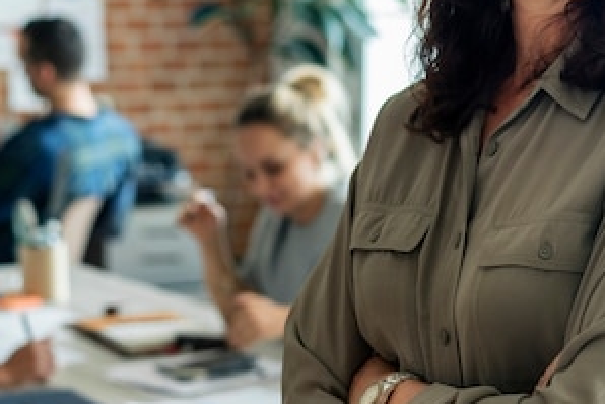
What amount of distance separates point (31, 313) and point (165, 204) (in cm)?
231

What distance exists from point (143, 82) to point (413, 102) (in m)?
5.24

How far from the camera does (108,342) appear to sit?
3.59 metres

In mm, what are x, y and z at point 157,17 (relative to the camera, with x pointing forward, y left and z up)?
(6934, 573, 730)

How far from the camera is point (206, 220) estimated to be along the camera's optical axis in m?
3.80

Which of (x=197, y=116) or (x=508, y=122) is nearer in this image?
(x=508, y=122)

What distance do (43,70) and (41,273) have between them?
1.22m

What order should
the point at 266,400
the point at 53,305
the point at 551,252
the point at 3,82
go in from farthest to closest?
the point at 3,82 → the point at 53,305 → the point at 266,400 → the point at 551,252

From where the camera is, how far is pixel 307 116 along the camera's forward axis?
12.3ft

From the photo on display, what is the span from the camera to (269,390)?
3.20m

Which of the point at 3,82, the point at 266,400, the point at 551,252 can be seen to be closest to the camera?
the point at 551,252

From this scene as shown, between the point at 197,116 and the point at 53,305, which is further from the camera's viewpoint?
the point at 197,116

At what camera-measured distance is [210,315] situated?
12.8 feet

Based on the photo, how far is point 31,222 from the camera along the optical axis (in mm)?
4222

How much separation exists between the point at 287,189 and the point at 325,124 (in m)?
0.18

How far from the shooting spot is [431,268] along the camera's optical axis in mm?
1600

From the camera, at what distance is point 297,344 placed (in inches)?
70.7

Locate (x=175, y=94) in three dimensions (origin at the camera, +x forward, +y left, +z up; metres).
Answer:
(7.00, 0.50, 0.43)

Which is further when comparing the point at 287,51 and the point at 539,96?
the point at 287,51

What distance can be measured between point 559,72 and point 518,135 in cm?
7

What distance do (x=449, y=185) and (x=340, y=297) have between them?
0.58ft

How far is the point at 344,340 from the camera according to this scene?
5.69 feet

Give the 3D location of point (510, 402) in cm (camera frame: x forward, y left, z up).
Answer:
(146, -17, -16)
